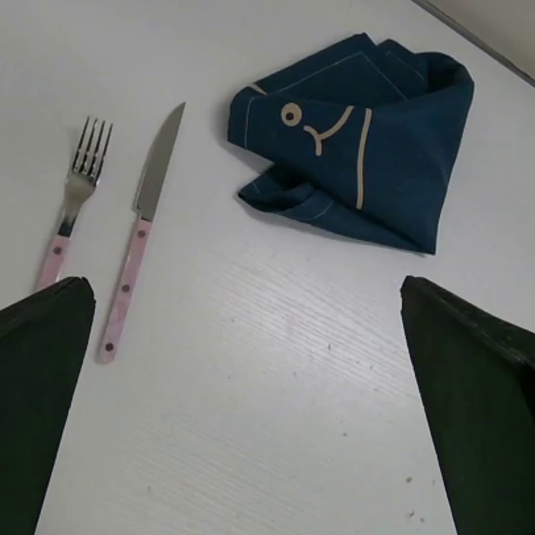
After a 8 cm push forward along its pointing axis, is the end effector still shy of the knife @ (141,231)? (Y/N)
Y
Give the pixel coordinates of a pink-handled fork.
(75,191)
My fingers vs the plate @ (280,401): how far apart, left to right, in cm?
no plate visible
